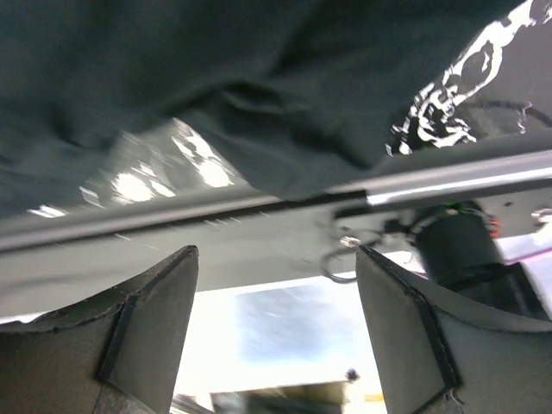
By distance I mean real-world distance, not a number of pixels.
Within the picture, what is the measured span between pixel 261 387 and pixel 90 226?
57.8cm

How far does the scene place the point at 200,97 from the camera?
0.558ft

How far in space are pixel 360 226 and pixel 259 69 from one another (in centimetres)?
18.6

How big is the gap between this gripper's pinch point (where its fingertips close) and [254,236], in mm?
171

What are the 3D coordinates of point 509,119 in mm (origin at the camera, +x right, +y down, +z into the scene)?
(160, -64, 233)

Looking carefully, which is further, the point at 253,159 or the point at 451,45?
the point at 253,159

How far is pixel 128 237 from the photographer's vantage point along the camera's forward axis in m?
0.31

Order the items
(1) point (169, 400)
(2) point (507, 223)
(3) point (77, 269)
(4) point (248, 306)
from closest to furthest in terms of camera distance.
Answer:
1. (1) point (169, 400)
2. (2) point (507, 223)
3. (3) point (77, 269)
4. (4) point (248, 306)

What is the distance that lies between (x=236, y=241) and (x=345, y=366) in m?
0.45

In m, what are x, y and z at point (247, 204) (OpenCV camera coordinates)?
(-0.028, -0.005, 0.298)

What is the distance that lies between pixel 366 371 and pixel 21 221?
0.63m

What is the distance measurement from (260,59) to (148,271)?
0.332 feet

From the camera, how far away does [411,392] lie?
0.296 ft

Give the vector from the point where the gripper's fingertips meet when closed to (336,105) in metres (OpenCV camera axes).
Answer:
(0.031, -0.072, 0.020)

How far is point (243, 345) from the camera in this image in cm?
53.9

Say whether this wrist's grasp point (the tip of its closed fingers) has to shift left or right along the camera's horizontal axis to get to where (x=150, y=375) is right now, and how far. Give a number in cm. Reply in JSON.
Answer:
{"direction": "left", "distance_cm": 3.5}

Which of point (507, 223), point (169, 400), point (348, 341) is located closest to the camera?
point (169, 400)

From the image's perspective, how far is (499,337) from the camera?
0.05 m

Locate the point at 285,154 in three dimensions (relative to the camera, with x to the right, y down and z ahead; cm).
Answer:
(0.4, -3.3, 20.1)

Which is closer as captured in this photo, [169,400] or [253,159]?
[169,400]

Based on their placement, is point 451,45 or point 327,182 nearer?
point 451,45

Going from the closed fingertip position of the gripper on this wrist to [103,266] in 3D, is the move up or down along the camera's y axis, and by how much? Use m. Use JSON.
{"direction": "down", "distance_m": 0.038}

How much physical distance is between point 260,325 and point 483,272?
0.31 m

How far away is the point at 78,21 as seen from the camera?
16.4 centimetres

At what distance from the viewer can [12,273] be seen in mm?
351

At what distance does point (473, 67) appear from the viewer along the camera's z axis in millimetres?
203

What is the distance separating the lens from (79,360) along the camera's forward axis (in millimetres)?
63
